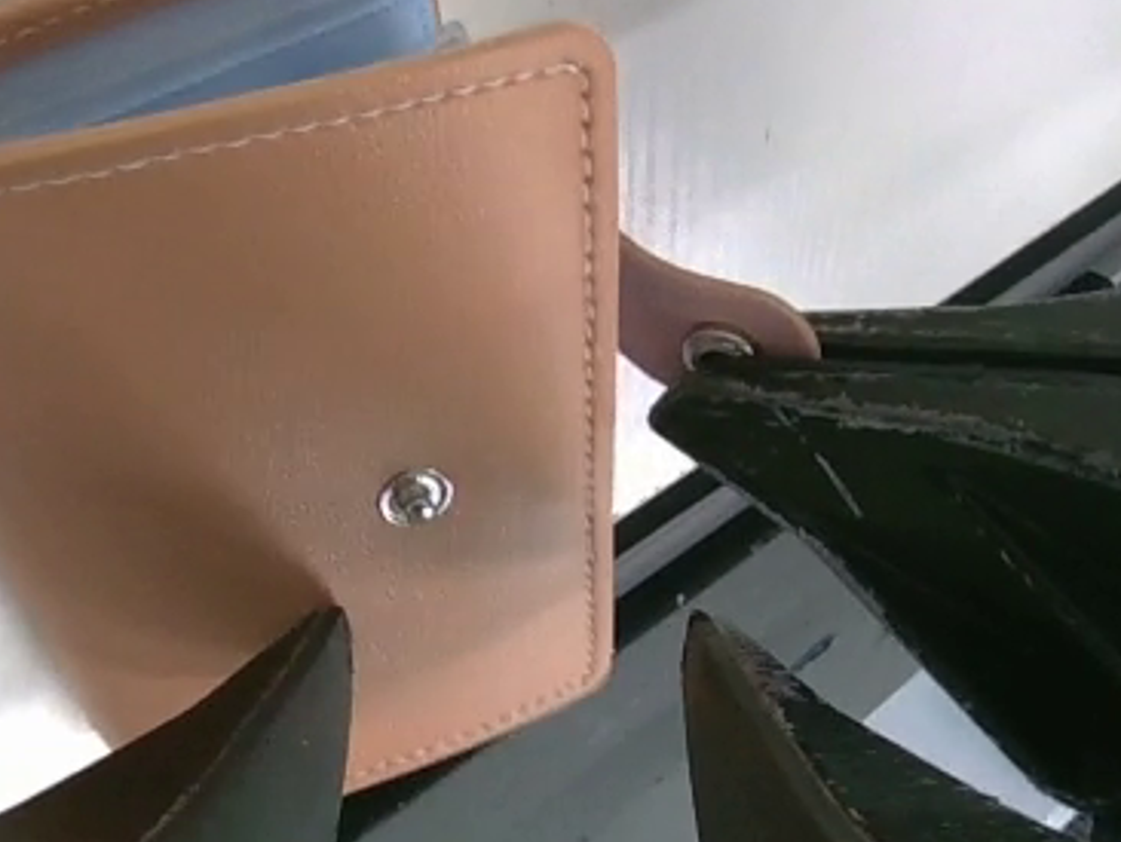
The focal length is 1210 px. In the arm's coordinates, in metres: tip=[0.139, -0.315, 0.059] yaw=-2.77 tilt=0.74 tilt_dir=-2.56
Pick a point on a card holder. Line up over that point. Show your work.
Card holder: at (246, 362)
Spot straight below the gripper: (446, 576)
Error right in the image ≈ -0.018 m
Error up in the image ≈ 0.039 m
Image right, in the arm's axes = (cos(yaw), sin(yaw)) = (cos(-2.77), sin(-2.77)) = (-0.932, -0.363)
Image up, in the arm's axes = (-sin(yaw), cos(yaw)) = (0.363, -0.932)
Move = error right × image right + error up × image up = -0.018 × (-0.932, -0.363) + 0.039 × (0.363, -0.932) = (0.031, -0.030) m
New position = tip + move = (0.139, -0.315) + (0.031, -0.030) = (0.170, -0.345) m
Length of the move = √(0.031² + (-0.030)²) = 0.043 m
Lined up before moving (within 0.02 m)? 0.043 ≥ 0.02, so no
